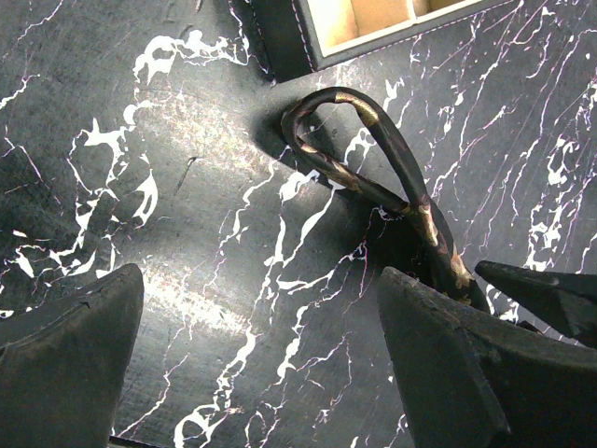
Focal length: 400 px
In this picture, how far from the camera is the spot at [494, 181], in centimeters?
33.6 centimeters.
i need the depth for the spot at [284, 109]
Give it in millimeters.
243 millimeters.
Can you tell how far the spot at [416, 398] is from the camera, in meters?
0.114 meters.
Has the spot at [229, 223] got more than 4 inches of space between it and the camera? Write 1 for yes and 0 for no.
1
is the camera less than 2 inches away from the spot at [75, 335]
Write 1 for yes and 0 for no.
0
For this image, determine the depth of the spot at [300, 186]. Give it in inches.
10.1 inches.
